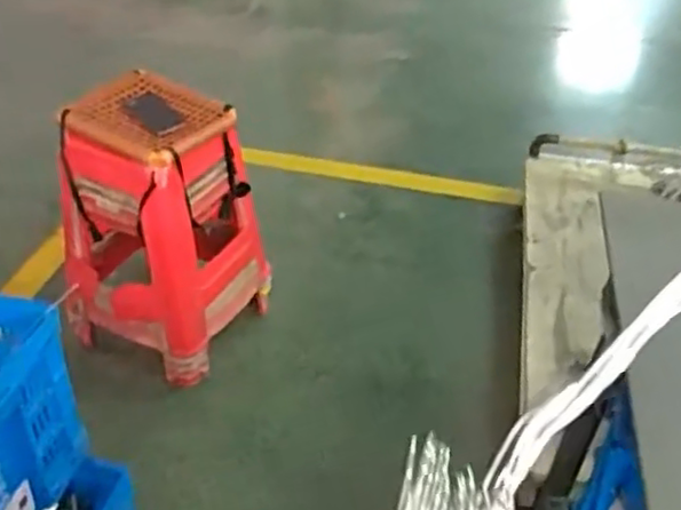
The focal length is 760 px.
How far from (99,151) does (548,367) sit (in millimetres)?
1110

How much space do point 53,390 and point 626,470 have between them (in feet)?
2.680

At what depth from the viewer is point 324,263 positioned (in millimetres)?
2158

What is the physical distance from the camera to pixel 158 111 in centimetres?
164.5

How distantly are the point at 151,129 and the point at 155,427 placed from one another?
67.0 cm

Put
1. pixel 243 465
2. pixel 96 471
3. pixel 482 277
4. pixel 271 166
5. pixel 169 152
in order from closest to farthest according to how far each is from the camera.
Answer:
1. pixel 96 471
2. pixel 169 152
3. pixel 243 465
4. pixel 482 277
5. pixel 271 166

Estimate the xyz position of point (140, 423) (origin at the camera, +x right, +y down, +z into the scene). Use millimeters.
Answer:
(-456, 385, 1747)

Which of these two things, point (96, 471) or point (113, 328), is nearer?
point (96, 471)

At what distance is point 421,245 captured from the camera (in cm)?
225.9

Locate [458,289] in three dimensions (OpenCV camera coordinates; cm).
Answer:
(32.1, 9.5, 204.5)

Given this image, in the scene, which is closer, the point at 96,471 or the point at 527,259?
the point at 96,471

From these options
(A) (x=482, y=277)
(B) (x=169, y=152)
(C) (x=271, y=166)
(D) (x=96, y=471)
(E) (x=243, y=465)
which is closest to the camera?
(D) (x=96, y=471)

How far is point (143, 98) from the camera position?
1650 mm

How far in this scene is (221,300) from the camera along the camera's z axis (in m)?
1.792

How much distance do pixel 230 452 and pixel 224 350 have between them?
11.09 inches

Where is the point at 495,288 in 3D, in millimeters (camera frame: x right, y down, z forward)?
(419, 92, 2037)

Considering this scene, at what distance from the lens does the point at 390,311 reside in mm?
2019

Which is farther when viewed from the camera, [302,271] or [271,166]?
[271,166]

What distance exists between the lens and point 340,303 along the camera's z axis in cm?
204.7

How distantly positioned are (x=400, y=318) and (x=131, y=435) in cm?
72.8

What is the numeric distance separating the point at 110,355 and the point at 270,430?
0.430m

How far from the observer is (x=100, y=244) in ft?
6.050

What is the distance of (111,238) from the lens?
1.832 m
